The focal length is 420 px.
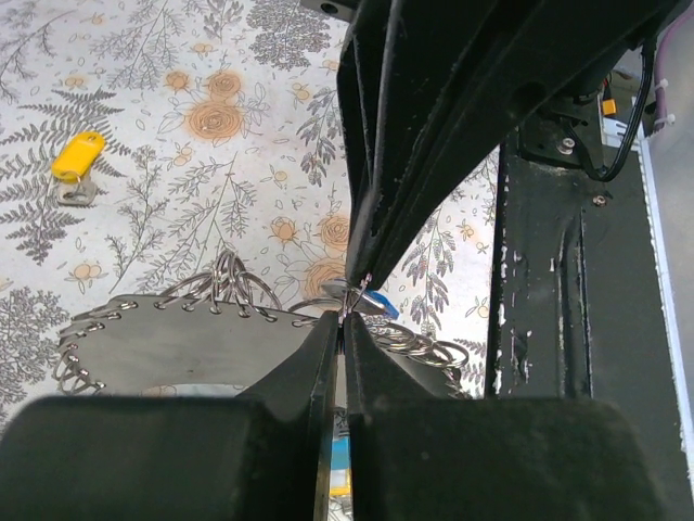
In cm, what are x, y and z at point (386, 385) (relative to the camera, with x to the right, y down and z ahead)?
(0.7, 2.4, 8.3)

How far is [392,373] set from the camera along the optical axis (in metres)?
0.09

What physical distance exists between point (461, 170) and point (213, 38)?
1.176 ft

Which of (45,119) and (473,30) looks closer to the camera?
(473,30)

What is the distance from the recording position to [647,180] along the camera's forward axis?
35.1 cm

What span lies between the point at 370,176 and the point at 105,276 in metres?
0.22

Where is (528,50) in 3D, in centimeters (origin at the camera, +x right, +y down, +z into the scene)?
(3.7, -4.4, 8.6)

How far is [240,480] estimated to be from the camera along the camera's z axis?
32 millimetres

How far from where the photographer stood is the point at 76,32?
0.37 meters

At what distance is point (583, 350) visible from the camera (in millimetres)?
279

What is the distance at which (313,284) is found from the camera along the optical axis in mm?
283

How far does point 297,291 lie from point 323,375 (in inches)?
7.53

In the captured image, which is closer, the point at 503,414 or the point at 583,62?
the point at 503,414

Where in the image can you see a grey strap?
[184, 337]

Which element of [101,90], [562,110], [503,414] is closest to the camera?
[503,414]

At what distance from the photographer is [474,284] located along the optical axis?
0.29 m

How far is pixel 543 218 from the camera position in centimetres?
32.4

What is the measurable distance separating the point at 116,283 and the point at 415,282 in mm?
196
